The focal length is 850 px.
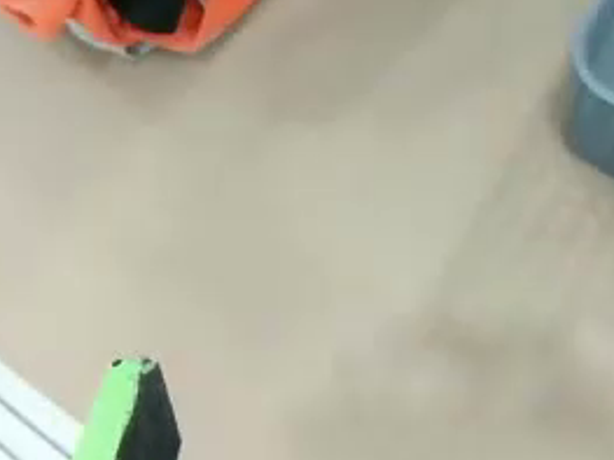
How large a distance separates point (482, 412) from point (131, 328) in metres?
0.192

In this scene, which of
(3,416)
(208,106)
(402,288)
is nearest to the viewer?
(402,288)

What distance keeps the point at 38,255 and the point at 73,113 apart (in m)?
0.084

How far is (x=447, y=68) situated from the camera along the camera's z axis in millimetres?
452

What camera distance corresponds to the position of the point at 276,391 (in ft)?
1.453

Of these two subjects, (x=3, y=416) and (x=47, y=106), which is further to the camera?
(x=3, y=416)

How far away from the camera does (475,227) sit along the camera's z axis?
0.438 metres

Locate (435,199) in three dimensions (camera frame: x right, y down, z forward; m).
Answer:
(0.067, -0.016, 0.443)

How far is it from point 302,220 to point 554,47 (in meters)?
0.167

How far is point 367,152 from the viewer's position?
0.453 metres

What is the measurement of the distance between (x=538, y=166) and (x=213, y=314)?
0.622 ft

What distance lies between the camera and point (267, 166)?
1.512 ft

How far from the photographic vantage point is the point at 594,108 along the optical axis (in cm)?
34.7

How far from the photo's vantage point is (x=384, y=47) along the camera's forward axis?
0.460m

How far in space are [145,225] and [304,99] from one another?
0.367 feet

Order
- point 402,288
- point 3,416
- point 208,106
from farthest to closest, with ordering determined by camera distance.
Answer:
1. point 3,416
2. point 208,106
3. point 402,288

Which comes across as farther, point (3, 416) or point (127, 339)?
point (3, 416)

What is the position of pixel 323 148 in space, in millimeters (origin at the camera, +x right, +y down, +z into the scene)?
(8, -44, 457)

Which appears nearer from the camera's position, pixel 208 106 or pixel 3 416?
pixel 208 106

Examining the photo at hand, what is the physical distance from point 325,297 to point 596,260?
0.469 ft

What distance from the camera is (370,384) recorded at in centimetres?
43.5

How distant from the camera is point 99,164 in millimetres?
477

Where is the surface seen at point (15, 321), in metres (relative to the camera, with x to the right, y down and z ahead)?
(-0.169, 0.054, 0.472)
